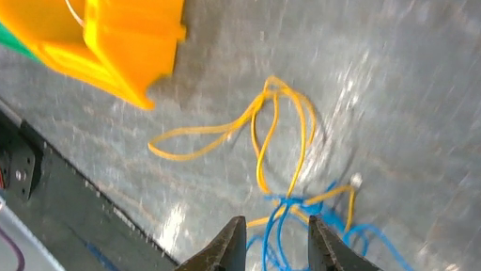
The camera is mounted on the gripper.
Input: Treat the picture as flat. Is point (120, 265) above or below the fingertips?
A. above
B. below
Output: B
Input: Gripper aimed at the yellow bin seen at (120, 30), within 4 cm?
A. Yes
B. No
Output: B
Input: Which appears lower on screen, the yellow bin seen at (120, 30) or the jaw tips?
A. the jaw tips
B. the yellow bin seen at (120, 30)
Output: A
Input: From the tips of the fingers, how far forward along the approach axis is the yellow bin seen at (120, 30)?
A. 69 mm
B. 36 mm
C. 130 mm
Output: C
